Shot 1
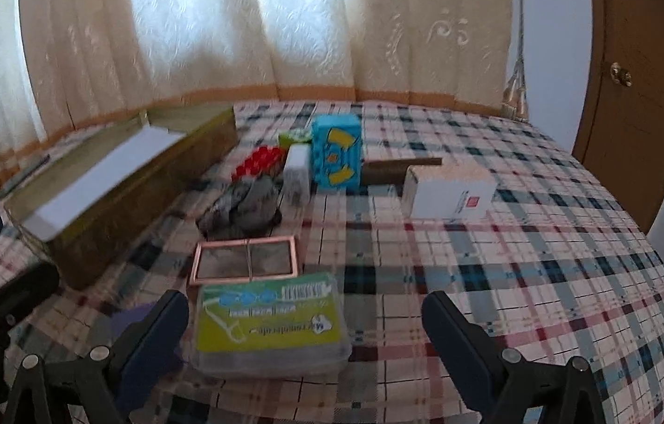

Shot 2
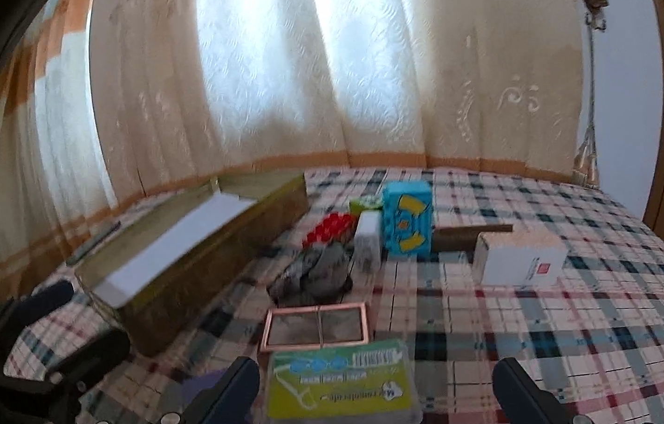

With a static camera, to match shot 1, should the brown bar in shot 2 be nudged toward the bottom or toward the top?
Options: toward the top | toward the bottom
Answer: toward the top
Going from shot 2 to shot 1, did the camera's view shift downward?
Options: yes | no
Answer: yes
